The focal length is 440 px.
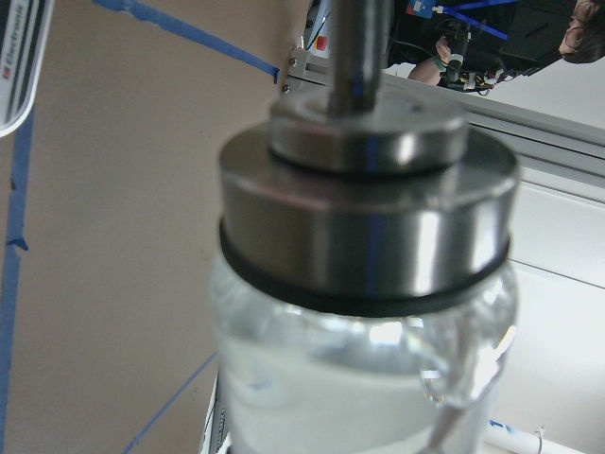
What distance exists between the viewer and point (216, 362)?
666 mm

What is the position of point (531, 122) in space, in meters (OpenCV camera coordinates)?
(0.258, -0.117, 0.494)

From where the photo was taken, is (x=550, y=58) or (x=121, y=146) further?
(x=550, y=58)

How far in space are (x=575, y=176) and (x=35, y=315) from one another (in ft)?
1.756

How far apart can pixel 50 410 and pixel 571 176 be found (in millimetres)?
548

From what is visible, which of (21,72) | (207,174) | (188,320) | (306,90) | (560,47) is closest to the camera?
(21,72)

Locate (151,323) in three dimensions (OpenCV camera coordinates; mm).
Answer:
(-140, 90, 402)

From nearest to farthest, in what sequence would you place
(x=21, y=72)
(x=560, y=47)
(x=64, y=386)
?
(x=21, y=72)
(x=64, y=386)
(x=560, y=47)

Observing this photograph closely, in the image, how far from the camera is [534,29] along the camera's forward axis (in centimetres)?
101.6

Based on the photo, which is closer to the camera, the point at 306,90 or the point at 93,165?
the point at 93,165

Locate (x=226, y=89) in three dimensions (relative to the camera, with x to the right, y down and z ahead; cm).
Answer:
(-7.0, -12.4, 39.9)

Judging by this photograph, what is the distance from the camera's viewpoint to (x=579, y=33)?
52.53 inches

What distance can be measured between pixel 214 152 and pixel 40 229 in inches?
8.06

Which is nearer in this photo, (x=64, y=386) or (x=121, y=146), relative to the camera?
(x=121, y=146)

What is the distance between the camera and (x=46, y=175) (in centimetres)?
22.6

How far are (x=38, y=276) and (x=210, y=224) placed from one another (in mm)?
230

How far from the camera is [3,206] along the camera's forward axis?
20.6 centimetres

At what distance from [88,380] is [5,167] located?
0.632ft

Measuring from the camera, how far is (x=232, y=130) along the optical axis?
1.454 feet

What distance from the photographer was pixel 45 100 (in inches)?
8.31

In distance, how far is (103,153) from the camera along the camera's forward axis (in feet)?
0.864

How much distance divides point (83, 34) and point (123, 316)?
0.215 m

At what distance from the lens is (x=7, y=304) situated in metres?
0.227
